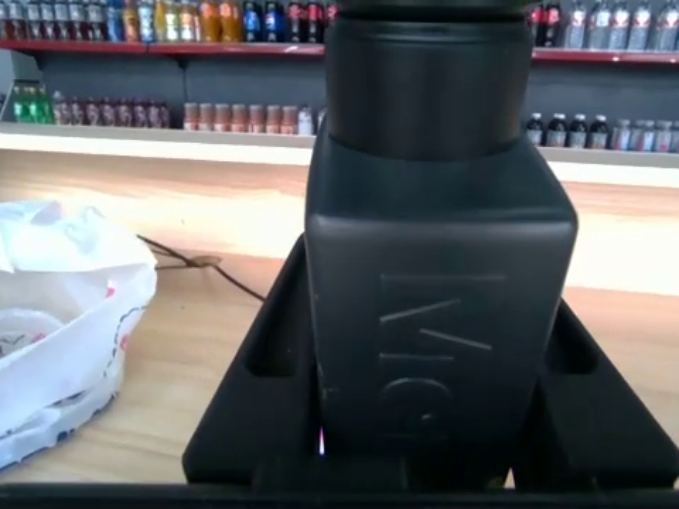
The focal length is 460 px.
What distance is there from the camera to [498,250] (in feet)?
0.193

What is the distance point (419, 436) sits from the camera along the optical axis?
0.255 feet

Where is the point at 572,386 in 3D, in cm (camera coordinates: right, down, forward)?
(3.9, 2.2, 7.5)

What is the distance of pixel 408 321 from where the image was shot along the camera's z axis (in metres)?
0.065

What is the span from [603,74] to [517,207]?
6.862 ft

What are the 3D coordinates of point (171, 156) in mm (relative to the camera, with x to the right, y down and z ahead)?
(-208, -122, 590)

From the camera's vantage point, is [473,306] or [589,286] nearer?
[473,306]

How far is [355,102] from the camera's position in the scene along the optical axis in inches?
2.64

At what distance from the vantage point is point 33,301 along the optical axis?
41.3 centimetres

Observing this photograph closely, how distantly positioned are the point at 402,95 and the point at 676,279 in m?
0.572

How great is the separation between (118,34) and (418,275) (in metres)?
2.242

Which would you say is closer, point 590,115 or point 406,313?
point 406,313

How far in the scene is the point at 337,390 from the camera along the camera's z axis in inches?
2.90

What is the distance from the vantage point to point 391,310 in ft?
0.212

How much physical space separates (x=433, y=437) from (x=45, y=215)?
0.364 m

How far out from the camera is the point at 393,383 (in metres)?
0.072

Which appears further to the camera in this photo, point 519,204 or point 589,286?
point 589,286

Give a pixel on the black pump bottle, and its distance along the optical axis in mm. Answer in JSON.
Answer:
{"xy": [437, 306], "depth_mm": 64}
